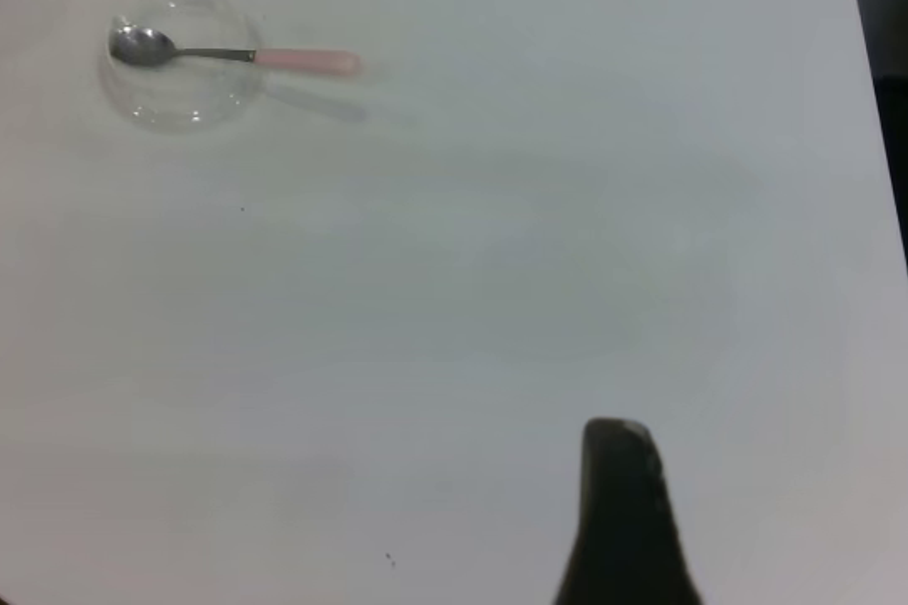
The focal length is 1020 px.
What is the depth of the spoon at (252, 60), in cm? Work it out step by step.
True size ≈ 13.4 cm
Edge pixels: (109, 42), (355, 73)
Size in pixels = sqrt((355 - 109)^2 + (73 - 42)^2) = 248 px
Distance = focal length * true size / size in pixels = 1020 * 13.4 / 248 = 55.1 cm
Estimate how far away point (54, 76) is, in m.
0.56
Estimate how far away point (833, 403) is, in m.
0.49
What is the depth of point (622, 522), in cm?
9.9
